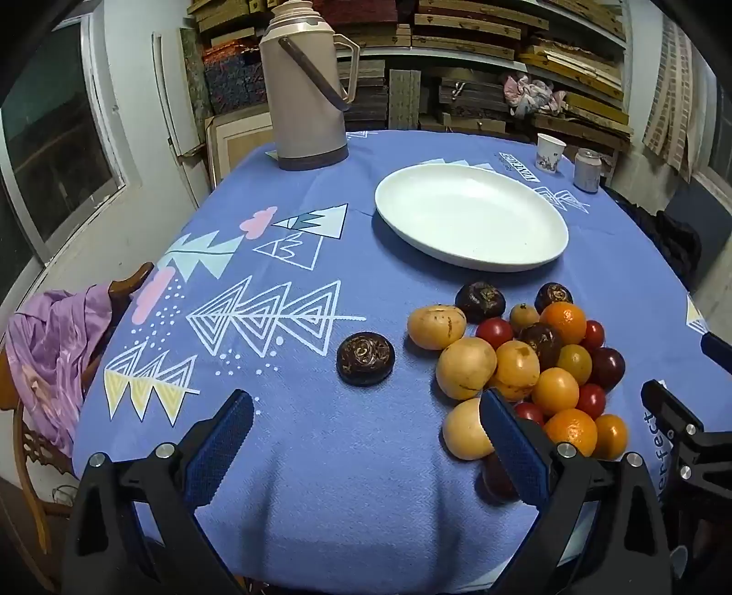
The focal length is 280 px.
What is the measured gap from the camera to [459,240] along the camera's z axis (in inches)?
12.27

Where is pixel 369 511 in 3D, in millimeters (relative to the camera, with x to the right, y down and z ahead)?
(2, 126, 145)

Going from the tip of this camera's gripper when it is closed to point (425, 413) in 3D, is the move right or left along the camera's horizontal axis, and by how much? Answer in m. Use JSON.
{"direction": "right", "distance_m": 0.042}

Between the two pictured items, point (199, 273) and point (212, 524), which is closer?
point (212, 524)

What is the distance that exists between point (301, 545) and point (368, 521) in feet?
0.154

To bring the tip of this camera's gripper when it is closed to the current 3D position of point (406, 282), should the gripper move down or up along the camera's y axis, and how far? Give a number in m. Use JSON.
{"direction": "up", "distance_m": 0.064}

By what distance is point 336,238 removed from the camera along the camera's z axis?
33.7 centimetres

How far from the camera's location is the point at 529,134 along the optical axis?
1.119m

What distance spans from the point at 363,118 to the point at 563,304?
4.842ft

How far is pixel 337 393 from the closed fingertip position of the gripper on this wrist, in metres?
0.082

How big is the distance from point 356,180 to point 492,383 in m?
0.405

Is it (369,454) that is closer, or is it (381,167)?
(369,454)

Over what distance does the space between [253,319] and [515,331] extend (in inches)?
9.60

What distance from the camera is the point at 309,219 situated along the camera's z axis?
37.1 centimetres

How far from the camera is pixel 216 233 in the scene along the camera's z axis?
0.369m

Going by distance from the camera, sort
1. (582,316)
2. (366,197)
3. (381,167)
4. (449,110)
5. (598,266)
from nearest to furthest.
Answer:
(582,316)
(598,266)
(366,197)
(381,167)
(449,110)

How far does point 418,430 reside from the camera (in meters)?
0.182

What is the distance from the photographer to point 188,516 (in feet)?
0.137

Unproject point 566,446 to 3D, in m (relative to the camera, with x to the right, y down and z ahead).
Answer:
(0.060, 0.041, 0.062)

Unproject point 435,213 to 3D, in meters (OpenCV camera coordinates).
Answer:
(0.092, -0.131, 0.353)

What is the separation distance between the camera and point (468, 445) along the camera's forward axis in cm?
15.2

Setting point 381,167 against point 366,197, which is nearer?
point 366,197

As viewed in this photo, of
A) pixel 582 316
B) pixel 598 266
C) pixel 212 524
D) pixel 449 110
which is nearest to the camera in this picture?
pixel 212 524

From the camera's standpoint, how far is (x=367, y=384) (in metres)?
0.209

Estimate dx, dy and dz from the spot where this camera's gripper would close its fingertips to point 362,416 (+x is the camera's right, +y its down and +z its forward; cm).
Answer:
(-0.3, 4.1, 6.2)

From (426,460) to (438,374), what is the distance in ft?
0.197

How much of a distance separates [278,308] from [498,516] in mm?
256
